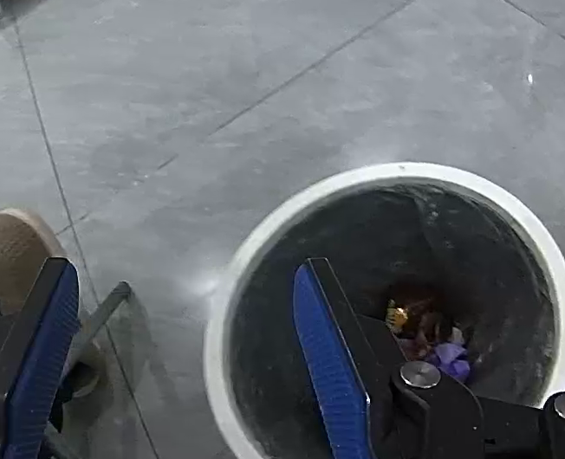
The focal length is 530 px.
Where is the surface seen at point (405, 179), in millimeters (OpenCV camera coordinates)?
(90, -34, 380)

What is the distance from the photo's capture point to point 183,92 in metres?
0.88

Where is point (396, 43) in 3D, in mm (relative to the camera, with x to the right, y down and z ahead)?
(187, -283, 797)

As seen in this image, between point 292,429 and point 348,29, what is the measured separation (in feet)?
2.18

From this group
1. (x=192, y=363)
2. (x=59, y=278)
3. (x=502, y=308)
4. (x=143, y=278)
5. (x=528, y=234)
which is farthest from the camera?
(x=143, y=278)

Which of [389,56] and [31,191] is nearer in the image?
[389,56]

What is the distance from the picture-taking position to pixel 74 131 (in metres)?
0.92

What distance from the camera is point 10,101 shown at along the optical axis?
3.406 ft

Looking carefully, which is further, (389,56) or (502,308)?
(389,56)

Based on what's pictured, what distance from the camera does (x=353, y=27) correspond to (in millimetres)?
842

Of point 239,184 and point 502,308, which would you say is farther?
point 239,184

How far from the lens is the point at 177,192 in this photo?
779 millimetres

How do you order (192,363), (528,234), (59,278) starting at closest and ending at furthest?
(59,278) → (528,234) → (192,363)

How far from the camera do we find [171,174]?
80.1 centimetres

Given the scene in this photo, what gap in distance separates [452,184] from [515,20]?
0.54m

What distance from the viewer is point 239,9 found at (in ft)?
3.13

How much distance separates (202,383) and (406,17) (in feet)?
2.09

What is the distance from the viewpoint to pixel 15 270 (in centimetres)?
58.4

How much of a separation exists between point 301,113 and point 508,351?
1.646 feet

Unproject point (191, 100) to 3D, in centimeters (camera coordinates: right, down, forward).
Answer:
(-15.0, -21.4, 86.6)

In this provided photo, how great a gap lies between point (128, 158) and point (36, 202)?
0.19 m

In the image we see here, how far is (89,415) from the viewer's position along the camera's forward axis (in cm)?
64.0

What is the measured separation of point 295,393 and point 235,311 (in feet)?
0.41
